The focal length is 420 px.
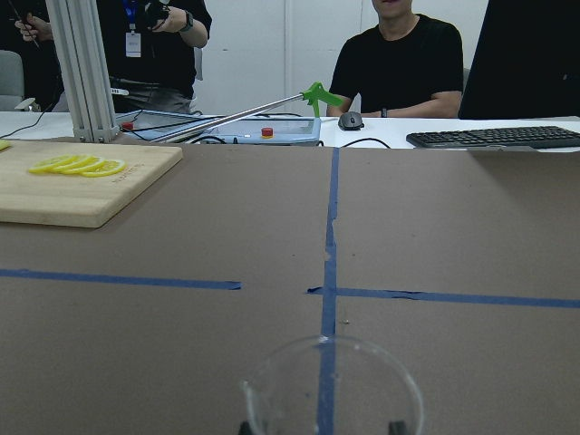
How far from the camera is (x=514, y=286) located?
342mm

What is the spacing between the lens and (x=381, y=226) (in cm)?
44.1

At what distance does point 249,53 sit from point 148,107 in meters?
1.057

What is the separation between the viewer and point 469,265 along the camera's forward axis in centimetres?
37.1

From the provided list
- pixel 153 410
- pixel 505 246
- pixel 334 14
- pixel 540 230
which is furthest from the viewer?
pixel 334 14

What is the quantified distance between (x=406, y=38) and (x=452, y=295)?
1.359m

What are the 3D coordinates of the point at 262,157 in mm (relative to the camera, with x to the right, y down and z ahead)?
(-44, -91, 646)

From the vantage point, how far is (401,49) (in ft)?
4.856

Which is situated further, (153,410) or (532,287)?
(532,287)

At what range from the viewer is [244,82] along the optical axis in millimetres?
2532

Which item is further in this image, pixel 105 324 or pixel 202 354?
pixel 105 324

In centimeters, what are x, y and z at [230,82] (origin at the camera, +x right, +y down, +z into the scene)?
(-36.7, -80.8, 254.3)

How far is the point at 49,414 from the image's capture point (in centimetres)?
23.3

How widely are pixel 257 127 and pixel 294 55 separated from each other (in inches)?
59.43

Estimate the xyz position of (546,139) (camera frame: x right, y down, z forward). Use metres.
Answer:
(0.632, -0.190, 1.032)

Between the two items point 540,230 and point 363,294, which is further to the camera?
point 540,230

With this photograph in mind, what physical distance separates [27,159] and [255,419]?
1.747ft

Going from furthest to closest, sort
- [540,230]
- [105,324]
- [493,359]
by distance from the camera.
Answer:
[540,230]
[105,324]
[493,359]

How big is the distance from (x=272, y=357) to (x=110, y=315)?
0.433ft

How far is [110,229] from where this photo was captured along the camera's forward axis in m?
0.431

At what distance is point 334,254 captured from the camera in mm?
389

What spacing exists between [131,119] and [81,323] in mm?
1014

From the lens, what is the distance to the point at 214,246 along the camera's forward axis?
15.81 inches
